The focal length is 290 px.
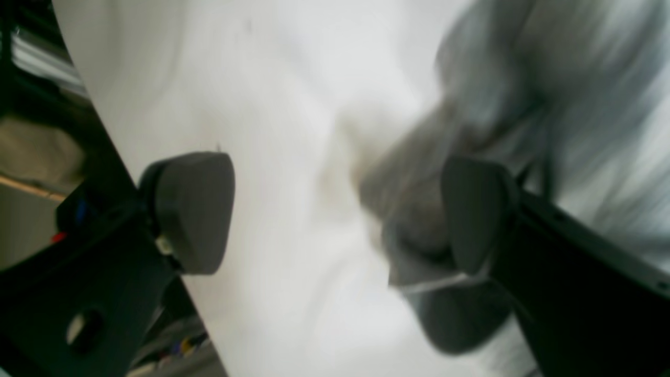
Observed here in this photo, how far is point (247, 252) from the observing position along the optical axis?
0.25 metres

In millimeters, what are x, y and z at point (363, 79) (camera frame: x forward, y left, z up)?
(253, -24, 97)

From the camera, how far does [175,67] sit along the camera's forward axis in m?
0.31

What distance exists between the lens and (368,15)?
26.2 centimetres

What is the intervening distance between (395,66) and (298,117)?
0.314 ft

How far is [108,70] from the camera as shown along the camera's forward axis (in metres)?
0.34

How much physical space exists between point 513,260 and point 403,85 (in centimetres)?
20.6

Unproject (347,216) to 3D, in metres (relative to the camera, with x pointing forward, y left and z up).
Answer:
(0.235, -0.010, -0.023)

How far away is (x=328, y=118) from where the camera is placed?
25.5cm

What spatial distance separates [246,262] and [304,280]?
0.06 meters

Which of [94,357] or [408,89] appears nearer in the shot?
[94,357]

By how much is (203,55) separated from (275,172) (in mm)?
161

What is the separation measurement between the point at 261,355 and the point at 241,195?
138 mm

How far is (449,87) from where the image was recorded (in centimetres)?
22.9

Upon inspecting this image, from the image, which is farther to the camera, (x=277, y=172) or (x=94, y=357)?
(x=277, y=172)

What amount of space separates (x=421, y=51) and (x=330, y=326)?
0.24 m

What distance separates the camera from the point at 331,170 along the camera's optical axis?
0.806 ft

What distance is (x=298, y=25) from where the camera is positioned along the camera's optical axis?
11.01 inches

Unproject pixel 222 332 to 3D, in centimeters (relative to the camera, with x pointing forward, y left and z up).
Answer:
(24.8, 9.8, -12.4)

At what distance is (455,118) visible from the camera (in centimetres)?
22.3

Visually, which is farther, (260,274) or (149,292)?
(260,274)
